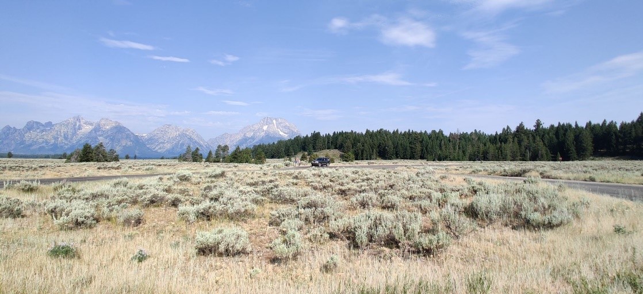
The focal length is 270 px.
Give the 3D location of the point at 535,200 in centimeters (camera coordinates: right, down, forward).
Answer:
(774, 192, 974)

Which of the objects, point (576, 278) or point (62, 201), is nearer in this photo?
point (576, 278)

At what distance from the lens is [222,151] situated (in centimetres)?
7881

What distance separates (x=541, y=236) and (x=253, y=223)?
775cm

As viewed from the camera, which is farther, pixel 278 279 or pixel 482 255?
pixel 482 255

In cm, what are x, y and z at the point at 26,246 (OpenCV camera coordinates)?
(-621, 209, 567)

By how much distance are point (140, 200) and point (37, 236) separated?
14.6ft

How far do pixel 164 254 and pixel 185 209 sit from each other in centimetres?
371

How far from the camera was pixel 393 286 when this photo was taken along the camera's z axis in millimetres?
3855

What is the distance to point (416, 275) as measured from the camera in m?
4.39

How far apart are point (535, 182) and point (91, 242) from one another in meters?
19.2

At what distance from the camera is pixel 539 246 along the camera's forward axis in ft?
19.1

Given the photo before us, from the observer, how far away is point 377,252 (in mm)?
6203

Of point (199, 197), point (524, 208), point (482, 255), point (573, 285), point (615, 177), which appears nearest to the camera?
point (573, 285)

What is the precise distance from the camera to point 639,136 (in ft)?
258

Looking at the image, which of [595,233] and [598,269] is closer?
[598,269]

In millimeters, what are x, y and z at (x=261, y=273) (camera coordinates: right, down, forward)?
(-1081, 2303, 4898)

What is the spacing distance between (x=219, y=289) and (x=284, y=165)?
37996 millimetres

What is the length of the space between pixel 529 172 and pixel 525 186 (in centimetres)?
1853

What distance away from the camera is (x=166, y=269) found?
15.7ft

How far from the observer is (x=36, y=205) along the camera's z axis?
31.2ft

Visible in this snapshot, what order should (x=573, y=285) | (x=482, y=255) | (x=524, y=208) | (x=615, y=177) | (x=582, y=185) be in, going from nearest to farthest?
(x=573, y=285)
(x=482, y=255)
(x=524, y=208)
(x=582, y=185)
(x=615, y=177)

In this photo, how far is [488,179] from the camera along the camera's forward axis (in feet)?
67.3
